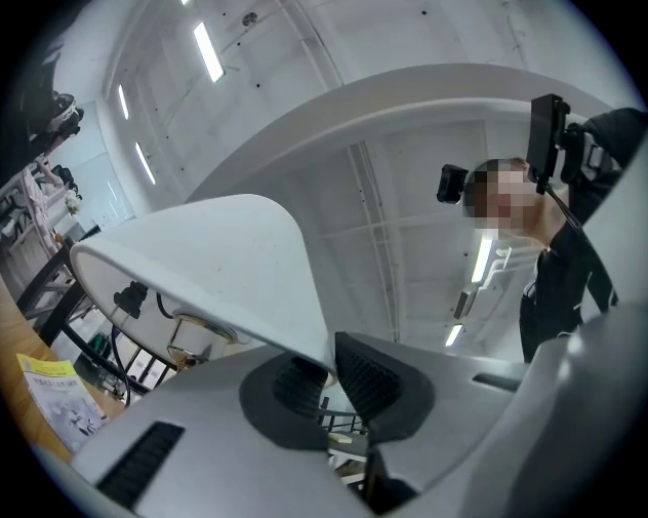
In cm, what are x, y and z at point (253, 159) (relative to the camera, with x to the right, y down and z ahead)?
(-53.0, -75.0, 99.4)

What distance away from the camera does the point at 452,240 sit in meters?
2.109

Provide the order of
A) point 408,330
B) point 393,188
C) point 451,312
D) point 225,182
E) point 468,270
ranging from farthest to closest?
point 408,330, point 451,312, point 468,270, point 393,188, point 225,182

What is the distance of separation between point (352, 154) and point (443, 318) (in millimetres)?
4287

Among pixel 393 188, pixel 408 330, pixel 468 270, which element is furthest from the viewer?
pixel 408 330

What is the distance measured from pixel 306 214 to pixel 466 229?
2.689 meters

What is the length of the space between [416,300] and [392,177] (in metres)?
2.731

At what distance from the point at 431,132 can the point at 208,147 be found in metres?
3.913

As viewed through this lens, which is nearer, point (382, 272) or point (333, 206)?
point (333, 206)

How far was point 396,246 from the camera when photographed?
8.105 feet

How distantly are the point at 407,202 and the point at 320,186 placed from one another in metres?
1.326

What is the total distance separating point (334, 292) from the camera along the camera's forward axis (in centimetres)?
391.8

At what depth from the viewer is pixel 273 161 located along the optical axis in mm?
1018

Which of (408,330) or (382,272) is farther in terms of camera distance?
(408,330)

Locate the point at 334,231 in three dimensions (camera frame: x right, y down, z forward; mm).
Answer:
(192, -496, 2731)

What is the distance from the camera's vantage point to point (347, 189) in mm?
2173

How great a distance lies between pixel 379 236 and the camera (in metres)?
2.423

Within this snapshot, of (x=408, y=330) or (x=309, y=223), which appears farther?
(x=408, y=330)

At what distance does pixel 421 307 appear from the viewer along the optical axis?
3.291 meters

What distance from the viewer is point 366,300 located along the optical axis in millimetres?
3727

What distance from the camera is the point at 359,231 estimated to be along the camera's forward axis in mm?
2579

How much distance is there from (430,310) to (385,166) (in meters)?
3.415

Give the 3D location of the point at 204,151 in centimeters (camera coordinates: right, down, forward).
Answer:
(-255.7, -230.1, 243.1)
